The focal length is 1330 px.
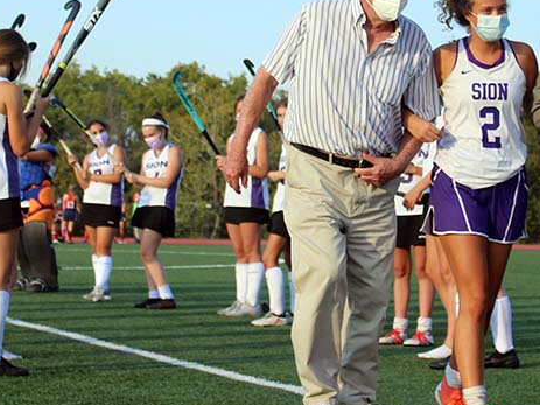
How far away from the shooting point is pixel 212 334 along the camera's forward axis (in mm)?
11503

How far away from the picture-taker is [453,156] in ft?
20.9

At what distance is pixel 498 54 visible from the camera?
6.45 m

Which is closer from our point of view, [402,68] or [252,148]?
[402,68]

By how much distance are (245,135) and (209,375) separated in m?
2.68

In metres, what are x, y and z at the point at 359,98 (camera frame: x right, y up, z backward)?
(0.42, 0.49, -6.25)

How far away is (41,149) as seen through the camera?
664 inches

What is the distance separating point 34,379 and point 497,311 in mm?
3283

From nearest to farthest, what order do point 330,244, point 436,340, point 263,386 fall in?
point 330,244
point 263,386
point 436,340

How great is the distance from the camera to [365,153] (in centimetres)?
625

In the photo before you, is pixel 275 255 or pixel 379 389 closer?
pixel 379 389

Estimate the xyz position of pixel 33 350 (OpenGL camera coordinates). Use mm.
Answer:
(-1766, -1104, -9959)

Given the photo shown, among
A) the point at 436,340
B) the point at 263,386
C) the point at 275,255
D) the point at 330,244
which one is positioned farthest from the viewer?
the point at 275,255

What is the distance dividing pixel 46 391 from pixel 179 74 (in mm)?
7526

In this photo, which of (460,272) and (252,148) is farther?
(252,148)

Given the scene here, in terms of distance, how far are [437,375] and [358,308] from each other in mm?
2624

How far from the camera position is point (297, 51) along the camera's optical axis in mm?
6323

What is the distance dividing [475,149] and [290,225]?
945 millimetres

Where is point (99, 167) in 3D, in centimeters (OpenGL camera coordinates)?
(-216, 44, -1685)

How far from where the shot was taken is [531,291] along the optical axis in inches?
761

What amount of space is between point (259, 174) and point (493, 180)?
6.99 m

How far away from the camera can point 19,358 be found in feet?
30.7

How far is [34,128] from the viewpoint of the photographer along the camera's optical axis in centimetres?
842
